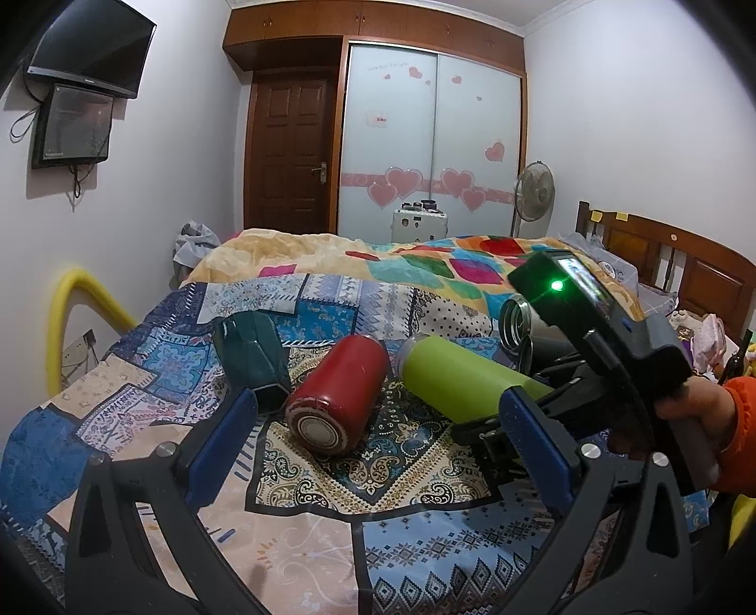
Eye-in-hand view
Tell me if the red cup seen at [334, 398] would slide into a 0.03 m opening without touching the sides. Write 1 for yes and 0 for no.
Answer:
0
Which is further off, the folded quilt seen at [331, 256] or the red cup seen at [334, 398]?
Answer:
I think the folded quilt.
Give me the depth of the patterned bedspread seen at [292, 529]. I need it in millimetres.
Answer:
Approximately 135 mm.
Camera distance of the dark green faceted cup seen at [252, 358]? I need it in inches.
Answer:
The camera is 9.3 in from the dark green faceted cup seen at [252, 358].
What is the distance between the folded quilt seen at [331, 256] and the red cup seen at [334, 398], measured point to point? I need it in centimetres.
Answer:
Roughly 55.2 cm in a straight line.
